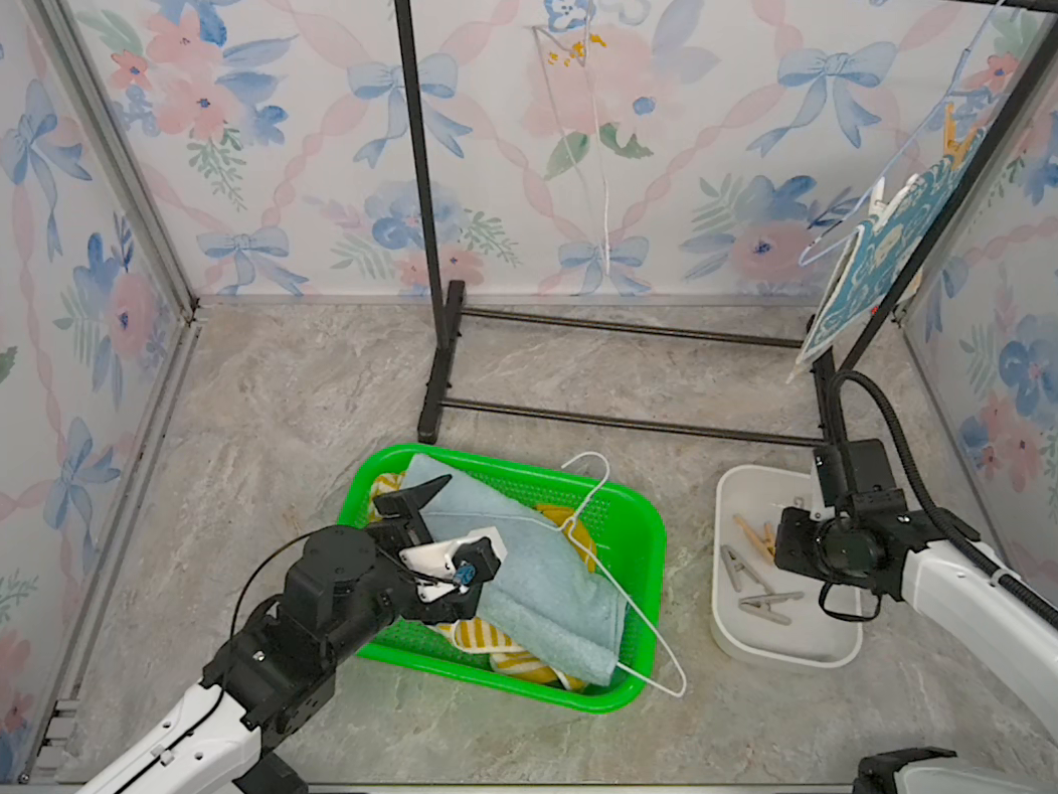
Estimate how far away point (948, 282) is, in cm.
116.8
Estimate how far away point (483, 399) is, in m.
1.128
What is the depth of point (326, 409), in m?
1.102
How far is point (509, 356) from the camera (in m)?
1.166
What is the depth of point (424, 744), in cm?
81.7
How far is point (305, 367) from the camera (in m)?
1.150
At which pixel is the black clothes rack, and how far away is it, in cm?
(831, 438), 105.5 cm
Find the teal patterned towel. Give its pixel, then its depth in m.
(876, 252), 0.840 m
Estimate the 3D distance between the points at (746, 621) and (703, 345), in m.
0.446
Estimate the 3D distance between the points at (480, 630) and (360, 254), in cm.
63.4
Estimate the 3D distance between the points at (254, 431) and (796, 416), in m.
0.784
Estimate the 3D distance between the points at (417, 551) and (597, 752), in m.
0.333
